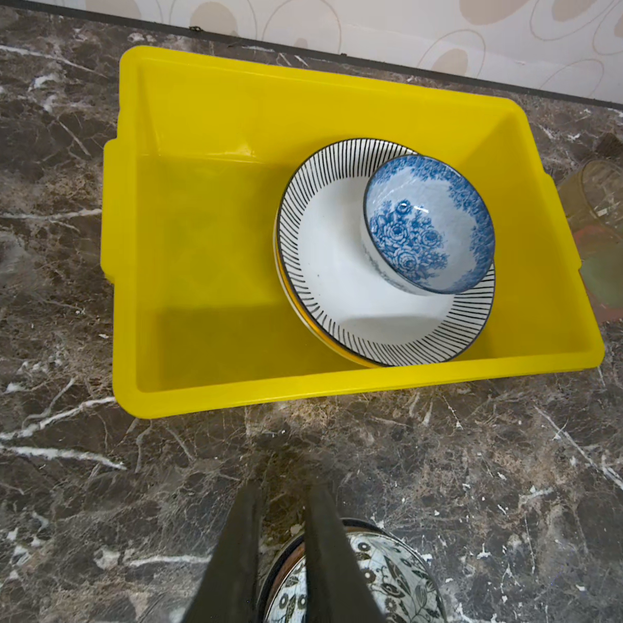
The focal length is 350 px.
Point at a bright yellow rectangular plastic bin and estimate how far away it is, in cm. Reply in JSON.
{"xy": [326, 391], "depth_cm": 21.5}
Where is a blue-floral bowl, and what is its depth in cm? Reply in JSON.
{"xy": [429, 231], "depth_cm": 33.3}
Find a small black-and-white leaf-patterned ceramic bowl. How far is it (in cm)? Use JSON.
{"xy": [380, 583], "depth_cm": 23.0}
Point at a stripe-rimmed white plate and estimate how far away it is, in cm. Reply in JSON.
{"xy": [326, 270], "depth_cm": 31.5}
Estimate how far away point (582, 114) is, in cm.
52.9
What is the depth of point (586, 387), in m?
0.390
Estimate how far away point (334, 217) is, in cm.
33.2
